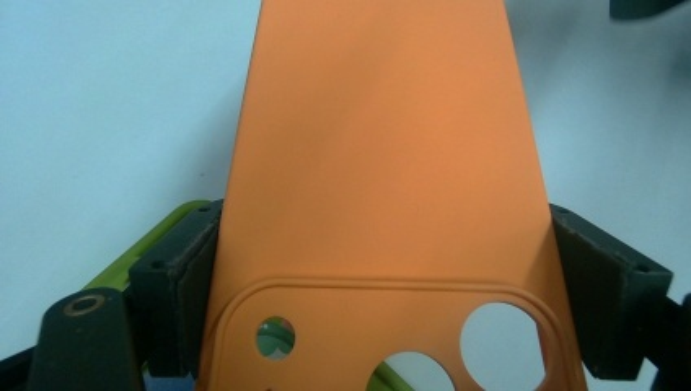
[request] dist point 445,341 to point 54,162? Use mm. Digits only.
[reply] 197
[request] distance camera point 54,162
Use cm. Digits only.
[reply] 17.1
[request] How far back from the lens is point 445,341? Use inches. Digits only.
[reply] 2.5
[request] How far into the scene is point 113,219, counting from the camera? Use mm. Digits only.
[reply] 163
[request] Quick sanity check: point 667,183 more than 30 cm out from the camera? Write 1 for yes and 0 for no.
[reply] 0
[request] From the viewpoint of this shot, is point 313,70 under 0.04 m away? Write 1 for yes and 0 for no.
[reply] 0
